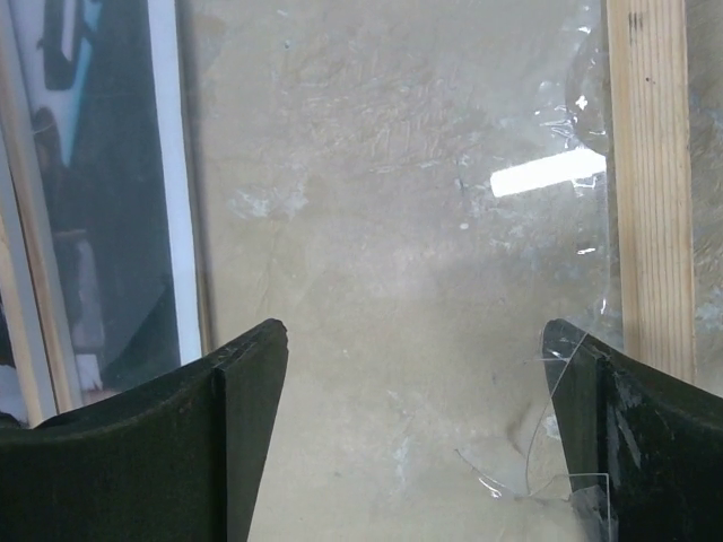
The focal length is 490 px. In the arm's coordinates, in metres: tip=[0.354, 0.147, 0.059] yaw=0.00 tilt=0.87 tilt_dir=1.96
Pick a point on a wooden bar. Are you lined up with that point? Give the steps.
Wooden bar: pixel (645, 191)
Going straight down, the gripper lands at: (465, 305)
Gap right in the picture ≈ 0.063 m
Gap up in the picture ≈ 0.041 m
Picture right, in the arm's axes = (cos(yaw), sin(yaw)) = (cos(0.00), sin(0.00)) = (1.000, 0.000)
Picture up, in the arm's axes = (-sin(yaw), cos(yaw)) = (0.000, 1.000)
Move = gap right × picture right + gap up × picture up = 0.063 × (1.000, 0.000) + 0.041 × (0.000, 1.000) = (0.063, 0.041) m
Target = tip + move = (0.354, 0.147) + (0.063, 0.041) = (0.417, 0.188) m
Length of the move = √(0.063² + 0.041²) = 0.075 m
Lined up (within 0.02 m)? 0.075 ≥ 0.02, so no
